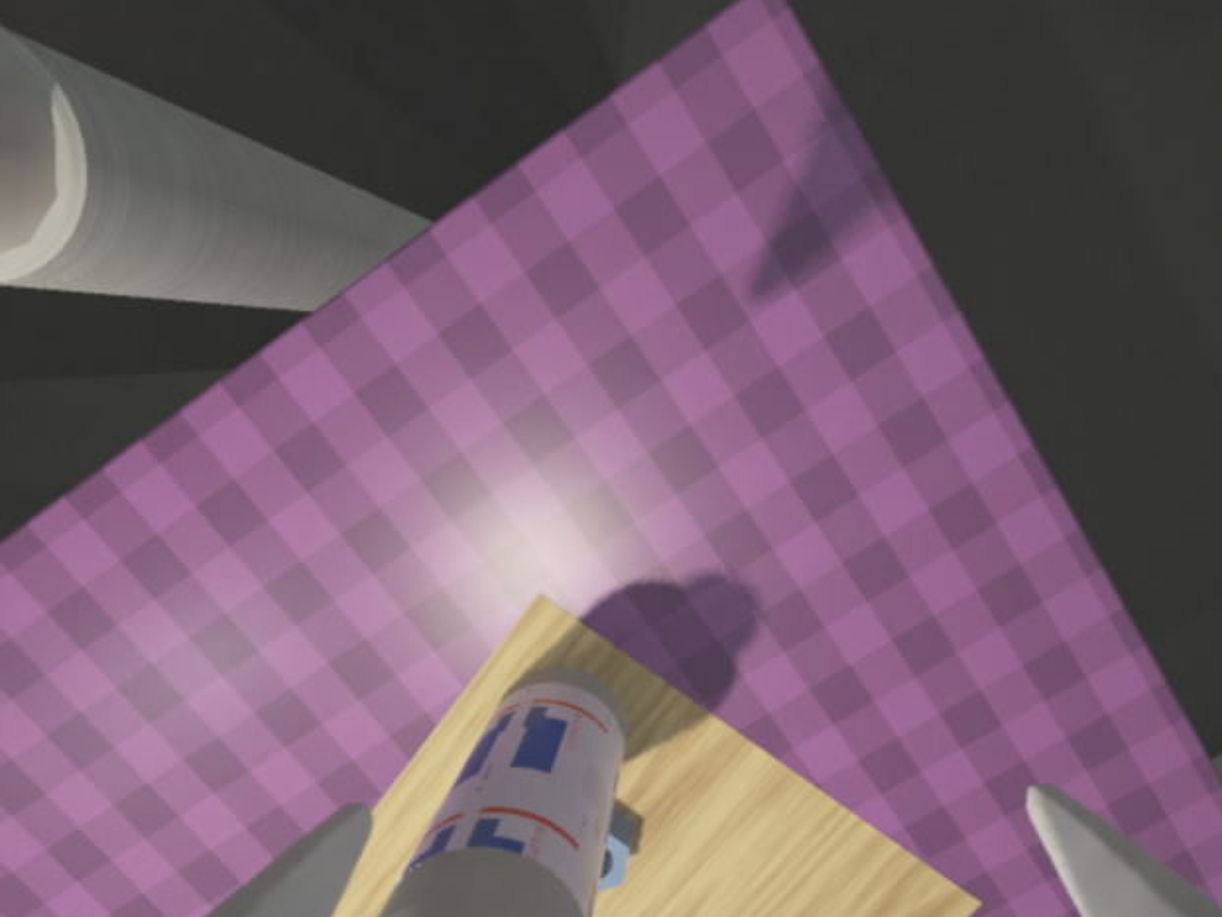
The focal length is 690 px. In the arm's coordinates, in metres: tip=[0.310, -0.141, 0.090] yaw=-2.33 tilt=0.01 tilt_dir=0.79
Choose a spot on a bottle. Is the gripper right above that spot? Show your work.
Bottle: pixel (502, 870)
Spot straight below the gripper: (702, 515)
Error right in the image ≈ -0.056 m
Error up in the image ≈ -0.069 m
Image right, in the arm's axes = (cos(yaw), sin(yaw)) = (cos(-2.33), sin(-2.33)) = (-0.688, -0.725)
Image up, in the arm's axes = (-sin(yaw), cos(yaw)) = (0.725, -0.688)
Move = error right × image right + error up × image up = -0.056 × (-0.688, -0.725) + (-0.069) × (0.725, -0.688) = (-0.011, 0.088) m
Goal = tip + move = (0.310, -0.141) + (-0.011, 0.088) = (0.299, -0.053) m
Distance to move = √((-0.011)² + 0.088²) = 0.089 m
Lined up (within 0.02 m)? 0.089 ≥ 0.02, so no
